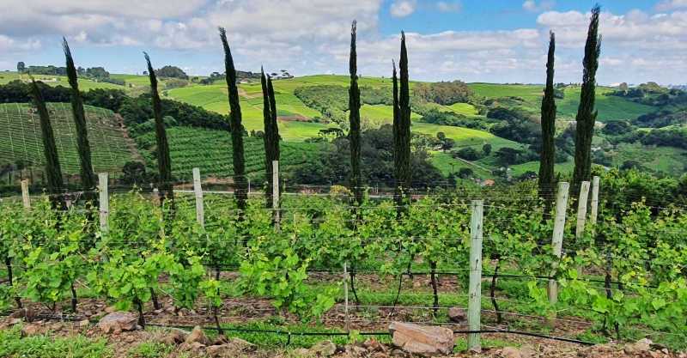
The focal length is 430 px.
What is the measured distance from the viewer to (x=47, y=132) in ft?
56.9

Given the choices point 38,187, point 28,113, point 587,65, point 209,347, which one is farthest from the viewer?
point 28,113

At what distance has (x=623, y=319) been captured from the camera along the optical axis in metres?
4.53

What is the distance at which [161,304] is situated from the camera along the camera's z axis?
20.9 ft

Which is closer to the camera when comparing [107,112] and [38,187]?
[38,187]

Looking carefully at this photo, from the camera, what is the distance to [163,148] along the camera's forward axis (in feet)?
56.2

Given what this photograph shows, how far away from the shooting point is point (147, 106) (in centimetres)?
4703

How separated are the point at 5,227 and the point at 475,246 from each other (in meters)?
7.64

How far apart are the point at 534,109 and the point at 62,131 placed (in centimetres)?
7216

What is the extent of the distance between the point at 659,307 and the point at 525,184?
862 inches

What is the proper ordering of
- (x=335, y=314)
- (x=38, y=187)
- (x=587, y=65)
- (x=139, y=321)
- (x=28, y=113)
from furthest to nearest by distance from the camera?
(x=28, y=113) > (x=38, y=187) > (x=587, y=65) > (x=335, y=314) > (x=139, y=321)

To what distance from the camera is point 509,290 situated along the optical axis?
7.68 meters

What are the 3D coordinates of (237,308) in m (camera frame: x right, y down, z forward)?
(-1.53, 1.87, 6.26)

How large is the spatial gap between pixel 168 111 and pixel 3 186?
23.8 m

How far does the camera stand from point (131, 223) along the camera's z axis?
28.5 feet

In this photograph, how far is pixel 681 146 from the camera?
55.0m

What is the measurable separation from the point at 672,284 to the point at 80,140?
18480 millimetres

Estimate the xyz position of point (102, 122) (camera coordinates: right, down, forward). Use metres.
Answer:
(-24.54, -5.77, 44.19)

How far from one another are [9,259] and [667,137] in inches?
2744

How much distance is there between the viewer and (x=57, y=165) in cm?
1759

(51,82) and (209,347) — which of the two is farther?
(51,82)

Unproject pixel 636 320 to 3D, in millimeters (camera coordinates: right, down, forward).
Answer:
(3143, 1519, 4648)
